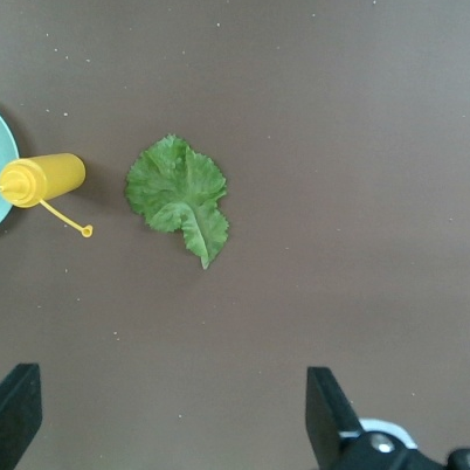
So in this frame, is the gripper off to the left or the right of the yellow squeeze bottle at (29,181)?

right

State whether the gripper appears to the left or right of the green lettuce leaf at (174,184) in the photo.

right

Which vertical image direction should the gripper follow to line up with the yellow squeeze bottle at (29,181)?

up

